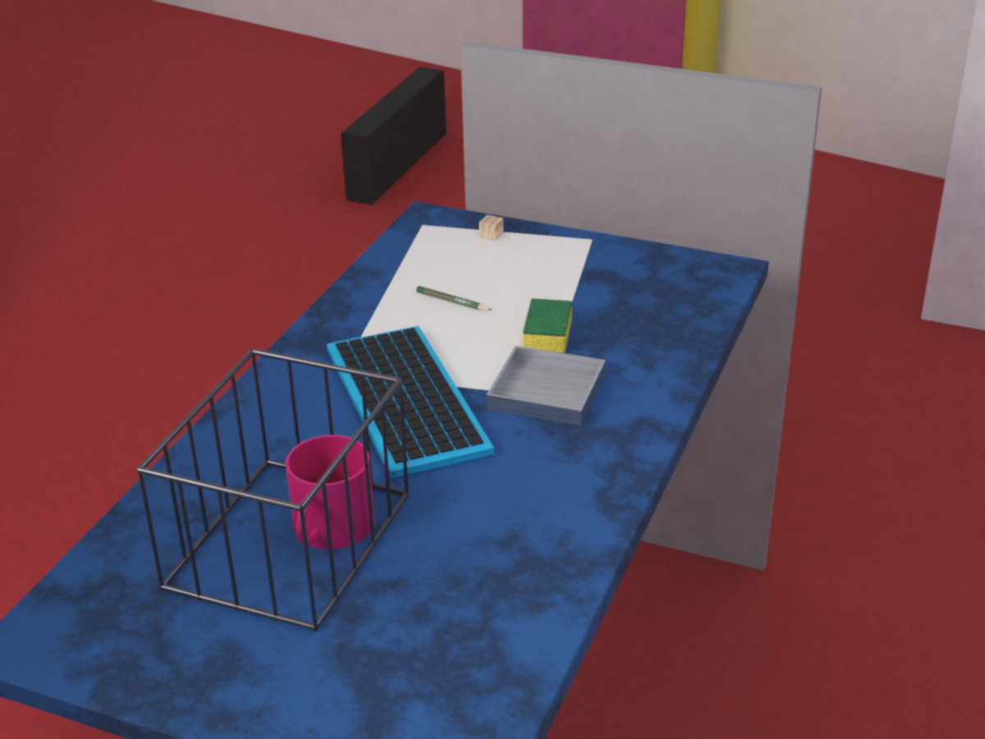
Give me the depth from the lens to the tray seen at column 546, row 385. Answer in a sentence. The camera sees the tray seen at column 546, row 385 at a depth of 1.81 m.
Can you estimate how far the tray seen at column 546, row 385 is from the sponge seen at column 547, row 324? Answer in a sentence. The real-world distance between the sponge seen at column 547, row 324 and the tray seen at column 546, row 385 is approximately 0.11 m.
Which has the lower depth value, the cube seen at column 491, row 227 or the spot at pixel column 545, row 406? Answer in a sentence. Of the cube seen at column 491, row 227 and the spot at pixel column 545, row 406, nearest the camera position is the spot at pixel column 545, row 406.
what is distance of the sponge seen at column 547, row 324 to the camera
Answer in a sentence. The sponge seen at column 547, row 324 is at a depth of 1.88 m.
